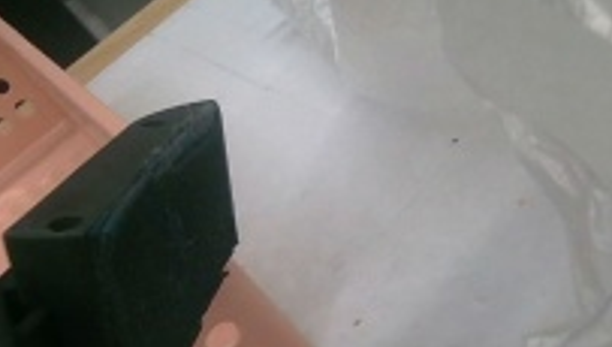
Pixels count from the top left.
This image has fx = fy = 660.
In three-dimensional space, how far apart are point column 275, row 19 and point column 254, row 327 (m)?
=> 0.234 meters
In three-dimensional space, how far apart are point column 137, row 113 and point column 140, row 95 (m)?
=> 0.018 meters
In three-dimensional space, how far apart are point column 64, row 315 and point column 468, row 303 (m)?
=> 0.139 meters
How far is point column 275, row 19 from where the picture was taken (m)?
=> 0.381 meters
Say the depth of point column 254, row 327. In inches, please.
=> 7.3 inches
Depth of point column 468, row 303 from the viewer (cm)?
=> 19.2 centimeters
